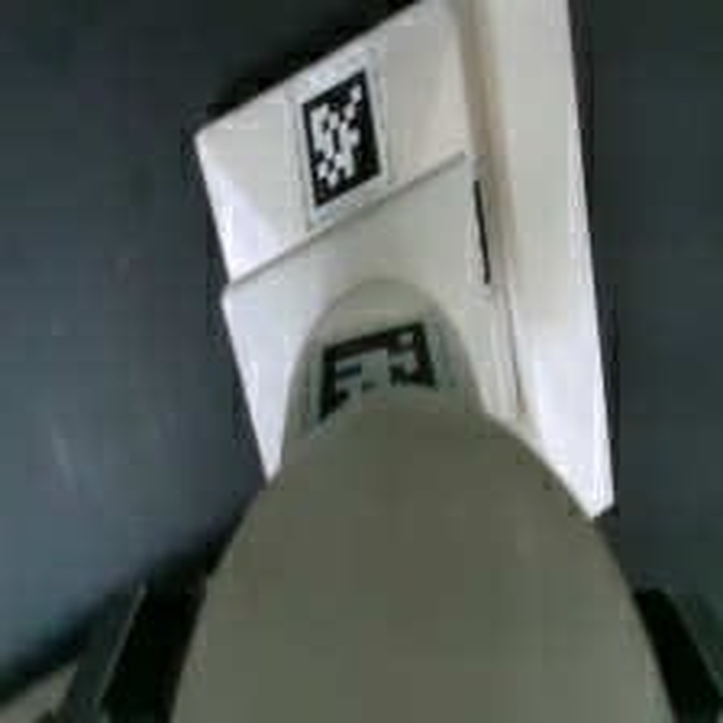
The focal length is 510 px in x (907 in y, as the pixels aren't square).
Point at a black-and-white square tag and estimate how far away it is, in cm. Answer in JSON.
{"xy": [340, 130], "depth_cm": 14.8}
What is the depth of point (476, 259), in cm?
11.1
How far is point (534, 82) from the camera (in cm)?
13.7
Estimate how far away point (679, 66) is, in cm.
16.9
